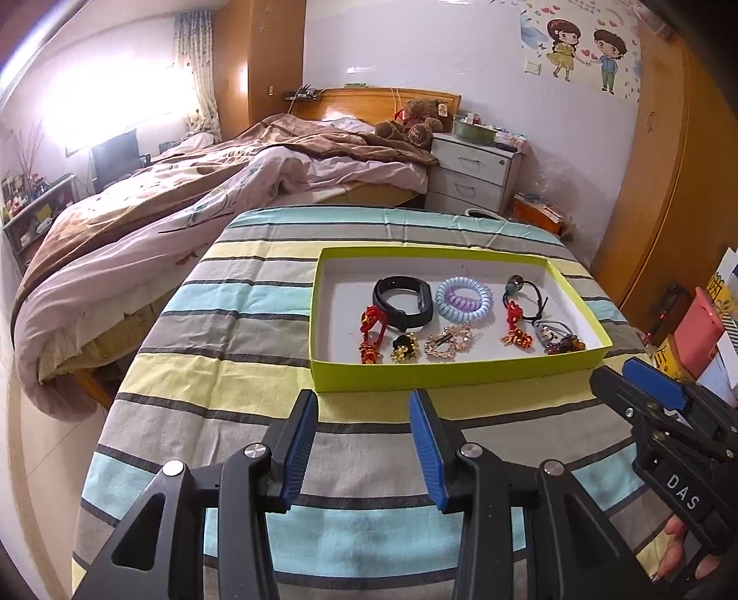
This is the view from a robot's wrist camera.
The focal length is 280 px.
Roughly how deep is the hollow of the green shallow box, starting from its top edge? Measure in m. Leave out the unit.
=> 0.029
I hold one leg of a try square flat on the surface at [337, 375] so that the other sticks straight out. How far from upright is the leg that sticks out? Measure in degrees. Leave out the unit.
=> 89
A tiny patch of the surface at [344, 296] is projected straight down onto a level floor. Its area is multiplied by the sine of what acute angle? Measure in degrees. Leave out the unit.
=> 88
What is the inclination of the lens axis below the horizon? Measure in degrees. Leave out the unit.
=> 39
